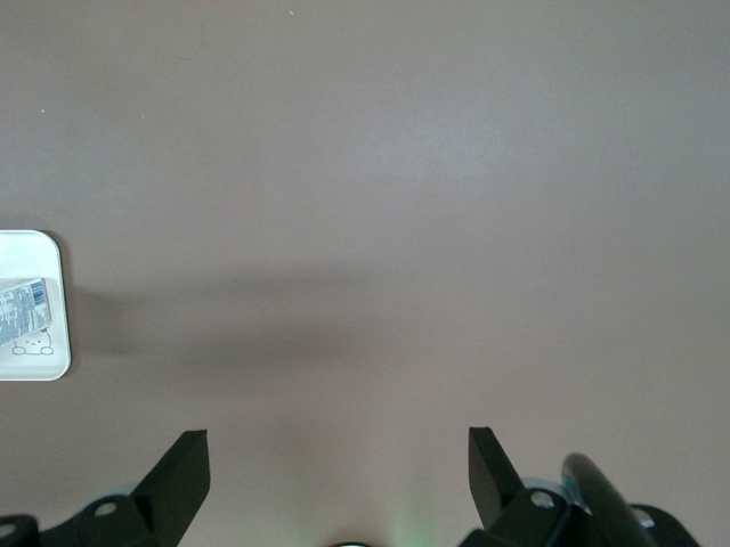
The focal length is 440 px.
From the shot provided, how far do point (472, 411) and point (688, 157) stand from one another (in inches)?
18.04

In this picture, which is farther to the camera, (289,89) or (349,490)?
(349,490)

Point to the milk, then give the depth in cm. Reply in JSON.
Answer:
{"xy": [25, 305], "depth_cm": 58.3}

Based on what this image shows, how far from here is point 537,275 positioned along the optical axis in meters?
0.616

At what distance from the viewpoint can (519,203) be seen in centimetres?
60.1

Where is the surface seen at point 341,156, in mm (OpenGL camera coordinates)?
(-35, 160, -594)

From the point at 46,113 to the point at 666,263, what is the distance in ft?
2.875

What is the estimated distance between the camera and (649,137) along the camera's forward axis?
1.914 feet

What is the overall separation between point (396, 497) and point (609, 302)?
0.430 m

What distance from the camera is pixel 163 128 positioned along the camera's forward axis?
0.592 m

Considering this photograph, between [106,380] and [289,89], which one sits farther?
[106,380]

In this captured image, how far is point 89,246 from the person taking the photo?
619 millimetres

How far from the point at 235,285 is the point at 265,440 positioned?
241 millimetres

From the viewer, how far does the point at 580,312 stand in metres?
0.624

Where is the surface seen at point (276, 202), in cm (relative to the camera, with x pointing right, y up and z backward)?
(-12.5, 10.0, -60.6)

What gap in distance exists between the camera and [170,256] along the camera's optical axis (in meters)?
0.620

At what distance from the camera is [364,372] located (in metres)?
0.644
